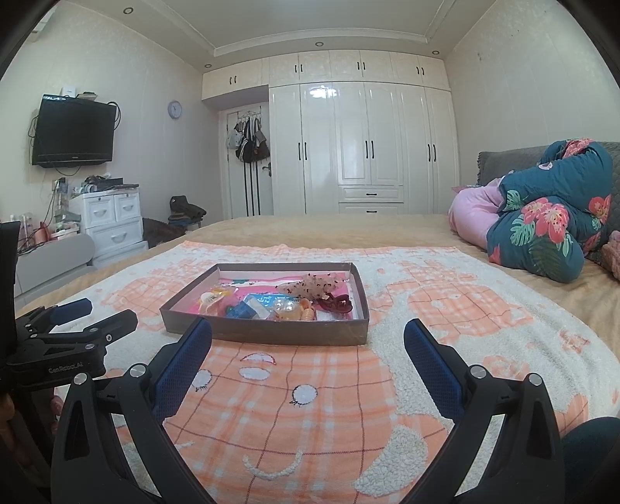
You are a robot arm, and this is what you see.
Give the depth of pixel (446, 200) relative to the camera. 2.56 metres.
Now find how far pixel (252, 249) is from pixel (485, 178). 2.04 metres.
whether pixel (485, 178) is farther from the viewer than pixel (452, 75) No.
I'd like the distance from the camera to pixel (209, 165). 3.07 metres.
Camera-to-pixel (252, 249) range? 0.77 metres.
How far is pixel (296, 232) from me, looking through this camera? 1.07 metres.
Depth to pixel (154, 223), please. 1.64 metres.
